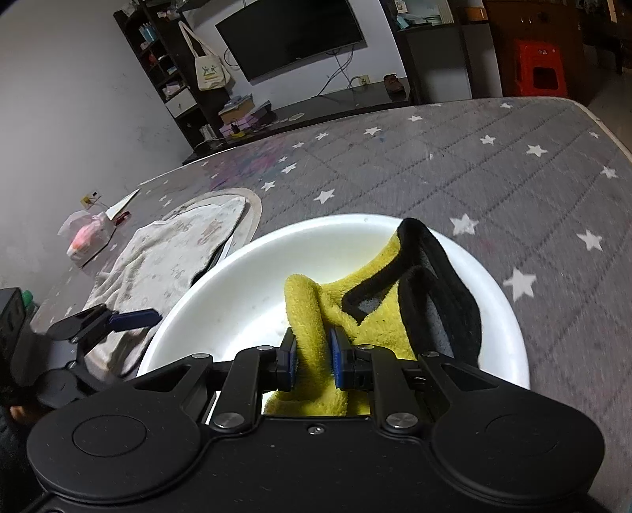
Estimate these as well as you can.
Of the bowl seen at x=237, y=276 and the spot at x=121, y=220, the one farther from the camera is the spot at x=121, y=220.
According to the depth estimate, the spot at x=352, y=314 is 146mm from the camera.
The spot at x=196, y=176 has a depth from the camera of 557mm.
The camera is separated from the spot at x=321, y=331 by 124mm.
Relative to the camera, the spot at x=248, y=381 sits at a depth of 71mm.
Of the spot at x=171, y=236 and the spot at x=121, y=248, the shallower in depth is the spot at x=171, y=236.
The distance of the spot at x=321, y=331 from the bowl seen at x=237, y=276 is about 109mm.
